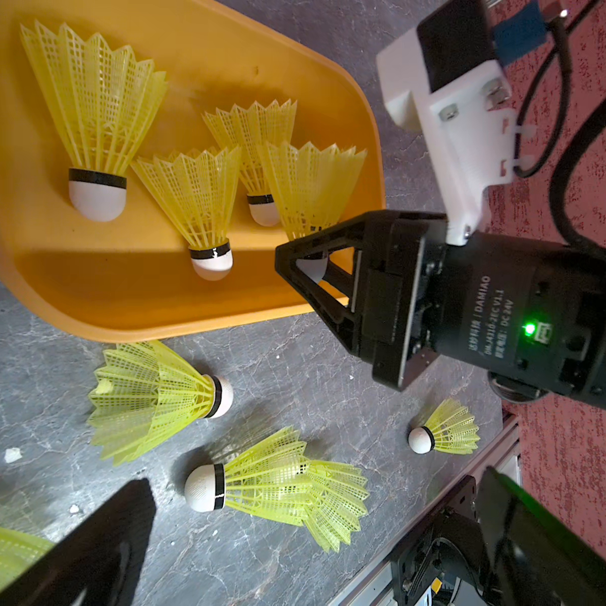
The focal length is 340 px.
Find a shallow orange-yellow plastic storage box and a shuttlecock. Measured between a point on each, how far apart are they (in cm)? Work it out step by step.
Shallow orange-yellow plastic storage box: at (107, 281), depth ≈ 20.1 cm
Shuttlecock: at (104, 91), depth ≈ 16.1 cm
Gap in the image plane ≈ 8.5 cm
Depth gap = 20.1 - 16.1 = 4.0 cm
Total distance = sqrt(gap in the image plane^2 + depth gap^2) = sqrt(8.5^2 + 4.0^2) = 9.4 cm
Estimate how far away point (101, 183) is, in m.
0.177
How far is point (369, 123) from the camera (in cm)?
27.4
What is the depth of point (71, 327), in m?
0.138
